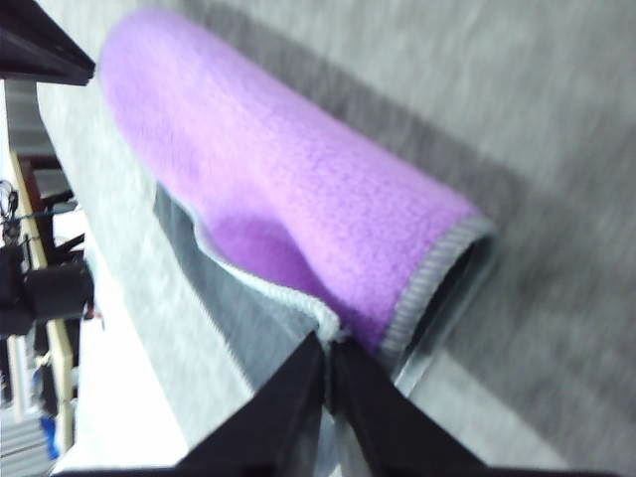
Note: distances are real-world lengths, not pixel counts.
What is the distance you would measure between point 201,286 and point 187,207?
56 mm

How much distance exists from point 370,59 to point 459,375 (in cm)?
9.7

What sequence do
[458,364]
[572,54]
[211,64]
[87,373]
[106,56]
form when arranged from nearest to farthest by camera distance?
[572,54] → [458,364] → [211,64] → [106,56] → [87,373]

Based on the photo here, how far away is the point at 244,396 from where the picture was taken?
23.0cm

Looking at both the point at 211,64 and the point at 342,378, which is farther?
the point at 211,64

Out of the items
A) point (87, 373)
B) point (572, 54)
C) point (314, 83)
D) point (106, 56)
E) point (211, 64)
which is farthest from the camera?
point (87, 373)

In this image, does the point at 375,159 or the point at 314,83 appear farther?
the point at 314,83

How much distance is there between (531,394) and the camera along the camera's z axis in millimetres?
108

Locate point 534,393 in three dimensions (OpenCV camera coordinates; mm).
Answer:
(49, 37, 107)

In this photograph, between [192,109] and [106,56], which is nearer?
[192,109]

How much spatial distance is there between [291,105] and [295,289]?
66 millimetres

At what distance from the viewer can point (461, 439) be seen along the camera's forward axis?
0.412 feet

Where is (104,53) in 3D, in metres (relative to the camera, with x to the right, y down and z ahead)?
(-0.118, -0.098, 0.240)

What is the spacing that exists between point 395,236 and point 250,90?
0.297ft

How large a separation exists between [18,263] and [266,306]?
429mm

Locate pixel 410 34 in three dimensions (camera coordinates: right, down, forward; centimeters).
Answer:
(2.3, -5.7, 12.6)

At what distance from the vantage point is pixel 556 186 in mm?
99

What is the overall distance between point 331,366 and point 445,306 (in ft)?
0.12

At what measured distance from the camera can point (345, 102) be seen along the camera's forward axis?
14.9 cm

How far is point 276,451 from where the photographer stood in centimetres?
6.9

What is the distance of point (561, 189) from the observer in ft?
0.32

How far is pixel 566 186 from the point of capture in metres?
0.10

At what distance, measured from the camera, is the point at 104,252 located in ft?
1.45
